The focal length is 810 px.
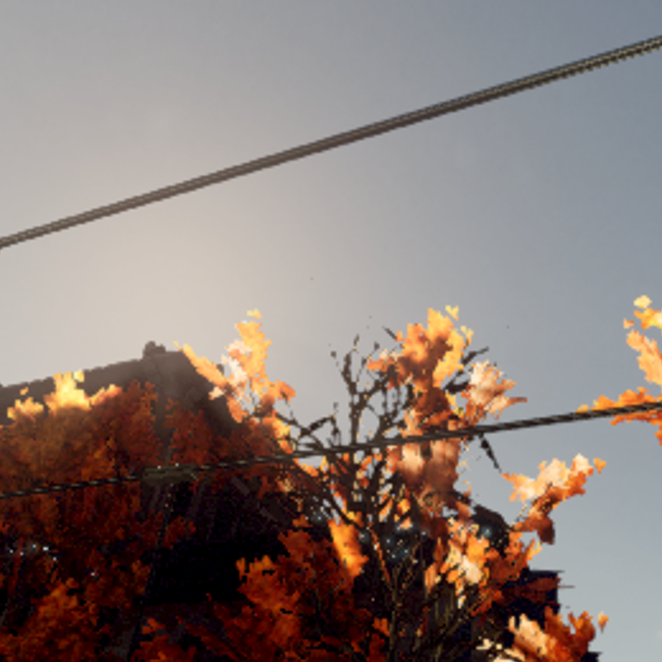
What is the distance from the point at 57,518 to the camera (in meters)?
9.98

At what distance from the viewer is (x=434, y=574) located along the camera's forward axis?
7.91 meters

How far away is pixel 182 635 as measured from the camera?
13.9m

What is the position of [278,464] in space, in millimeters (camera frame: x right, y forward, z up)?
(-616, 9451, -1567)

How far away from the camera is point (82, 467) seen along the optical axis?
9918mm

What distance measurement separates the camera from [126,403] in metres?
11.0

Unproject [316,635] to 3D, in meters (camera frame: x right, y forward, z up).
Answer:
(-0.14, 7.84, -2.95)

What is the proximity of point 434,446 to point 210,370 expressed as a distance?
300cm

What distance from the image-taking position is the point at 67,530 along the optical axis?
9.63m

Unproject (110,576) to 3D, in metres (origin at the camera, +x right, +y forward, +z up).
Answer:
(-2.77, 10.14, -3.09)

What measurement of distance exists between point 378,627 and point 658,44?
661cm

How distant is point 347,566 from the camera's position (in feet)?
27.1

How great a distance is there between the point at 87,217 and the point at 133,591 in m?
8.78

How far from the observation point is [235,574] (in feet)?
46.9

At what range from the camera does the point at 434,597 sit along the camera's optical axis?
7.16 metres
